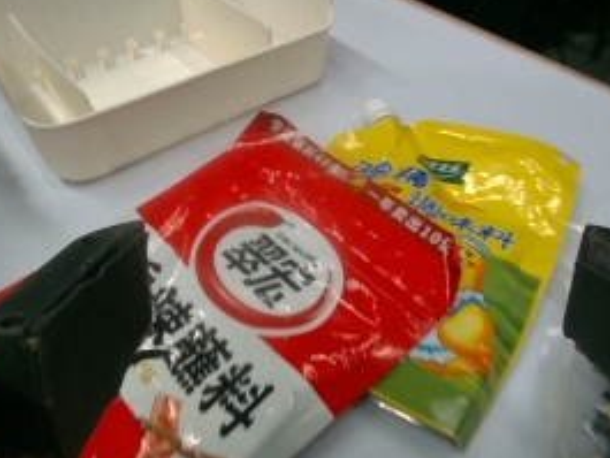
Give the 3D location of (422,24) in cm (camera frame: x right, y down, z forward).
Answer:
(11.1, -19.5, 47.2)

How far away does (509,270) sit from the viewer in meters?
0.25

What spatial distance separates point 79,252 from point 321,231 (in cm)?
17.8

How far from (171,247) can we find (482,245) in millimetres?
159

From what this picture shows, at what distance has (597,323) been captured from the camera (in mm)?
81

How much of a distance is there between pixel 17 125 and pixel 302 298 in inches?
10.23

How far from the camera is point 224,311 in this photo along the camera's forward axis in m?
0.23

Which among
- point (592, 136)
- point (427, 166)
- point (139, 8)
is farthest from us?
point (139, 8)

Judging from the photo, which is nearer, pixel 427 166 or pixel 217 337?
pixel 217 337

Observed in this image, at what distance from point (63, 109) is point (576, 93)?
1.276 feet

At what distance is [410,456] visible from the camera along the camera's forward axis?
0.20 meters

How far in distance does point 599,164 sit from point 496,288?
0.521 ft

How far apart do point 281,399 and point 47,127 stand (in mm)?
192

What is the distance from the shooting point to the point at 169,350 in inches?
8.58

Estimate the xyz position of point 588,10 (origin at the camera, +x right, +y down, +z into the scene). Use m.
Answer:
(0.994, -0.769, 1.733)

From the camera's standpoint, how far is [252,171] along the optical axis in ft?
0.92

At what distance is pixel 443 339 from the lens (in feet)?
0.71

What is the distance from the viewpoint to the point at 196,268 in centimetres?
24.6

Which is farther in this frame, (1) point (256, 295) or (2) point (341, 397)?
(1) point (256, 295)

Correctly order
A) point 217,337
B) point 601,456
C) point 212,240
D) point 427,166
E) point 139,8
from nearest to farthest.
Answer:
point 601,456 → point 217,337 → point 212,240 → point 427,166 → point 139,8

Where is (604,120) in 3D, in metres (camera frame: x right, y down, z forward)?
(0.221, -0.080, 0.366)

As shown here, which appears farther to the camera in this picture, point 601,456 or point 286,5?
point 286,5

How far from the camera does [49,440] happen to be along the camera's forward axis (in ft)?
0.22
